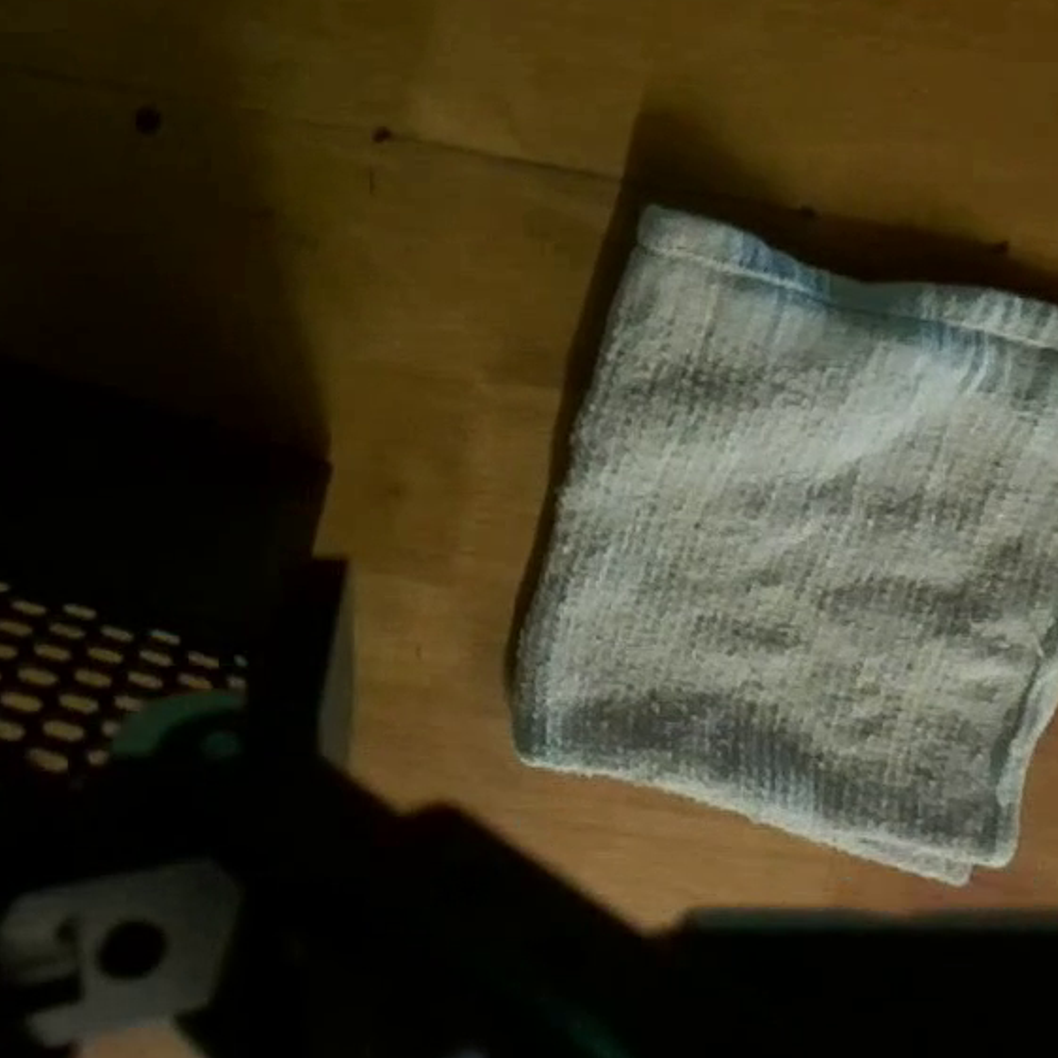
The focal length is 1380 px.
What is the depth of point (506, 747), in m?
0.517
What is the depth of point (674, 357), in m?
0.460
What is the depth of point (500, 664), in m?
0.509
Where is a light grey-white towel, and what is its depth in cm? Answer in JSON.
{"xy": [876, 453], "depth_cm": 47.4}
